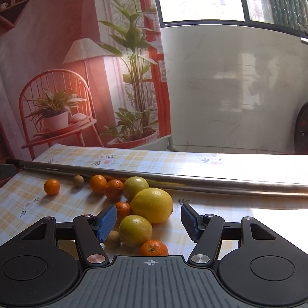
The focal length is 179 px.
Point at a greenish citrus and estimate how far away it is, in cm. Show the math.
Pixel: (134, 231)
Endpoints: (119, 226), (151, 238)
Span in the image = √((151 − 119)² + (238 − 226)²) = 34 px
True span ≈ 4.6 cm
Distance from the camera = focal length × true span ÷ span in the image = 179 × 4.6 ÷ 34 = 24.2 cm
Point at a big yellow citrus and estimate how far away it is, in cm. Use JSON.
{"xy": [152, 204], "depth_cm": 24.9}
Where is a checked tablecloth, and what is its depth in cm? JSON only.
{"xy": [240, 213], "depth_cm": 25.8}
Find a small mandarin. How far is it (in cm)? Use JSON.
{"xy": [153, 248], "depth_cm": 20.4}
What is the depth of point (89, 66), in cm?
80.9
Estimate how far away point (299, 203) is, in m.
0.235
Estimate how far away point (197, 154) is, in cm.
43.9
